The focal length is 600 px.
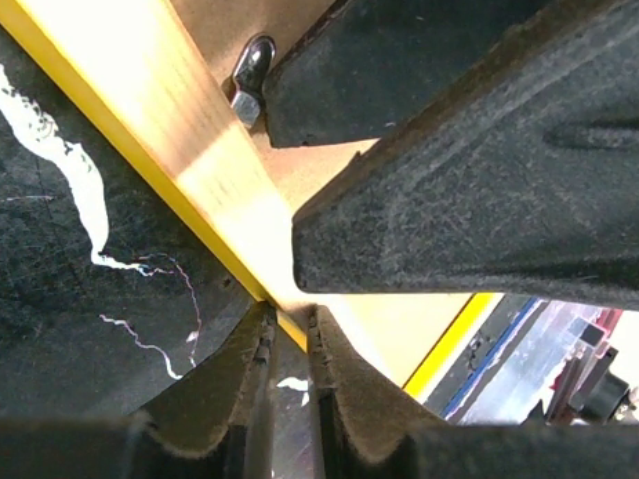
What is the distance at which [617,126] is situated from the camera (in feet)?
0.220

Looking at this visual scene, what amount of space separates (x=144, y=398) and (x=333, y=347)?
63mm

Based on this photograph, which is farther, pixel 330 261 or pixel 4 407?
pixel 4 407

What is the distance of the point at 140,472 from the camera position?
35 millimetres

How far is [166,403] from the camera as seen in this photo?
83 millimetres

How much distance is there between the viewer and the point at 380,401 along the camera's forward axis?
84 millimetres

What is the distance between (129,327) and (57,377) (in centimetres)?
1.8

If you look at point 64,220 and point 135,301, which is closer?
point 64,220

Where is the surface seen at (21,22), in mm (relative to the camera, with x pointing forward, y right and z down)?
(75, -39, -28)

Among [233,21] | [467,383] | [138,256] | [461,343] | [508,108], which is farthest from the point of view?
[467,383]

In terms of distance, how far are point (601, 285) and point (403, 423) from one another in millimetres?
31

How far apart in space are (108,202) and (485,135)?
0.229ft

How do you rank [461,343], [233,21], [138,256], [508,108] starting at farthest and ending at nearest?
[461,343], [138,256], [233,21], [508,108]

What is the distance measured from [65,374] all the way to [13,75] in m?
0.065

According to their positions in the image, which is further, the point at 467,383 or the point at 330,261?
the point at 467,383

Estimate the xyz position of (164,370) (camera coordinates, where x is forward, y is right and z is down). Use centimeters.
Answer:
(14.7, -3.8, 3.3)

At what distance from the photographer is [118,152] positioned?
0.338ft

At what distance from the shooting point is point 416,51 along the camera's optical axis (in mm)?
104

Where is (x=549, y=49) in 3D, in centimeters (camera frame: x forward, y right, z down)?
(6.1, 2.3, -1.9)

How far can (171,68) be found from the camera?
7.9 cm

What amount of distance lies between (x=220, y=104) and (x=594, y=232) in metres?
0.055

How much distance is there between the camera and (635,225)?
0.078 meters

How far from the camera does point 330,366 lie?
98 mm
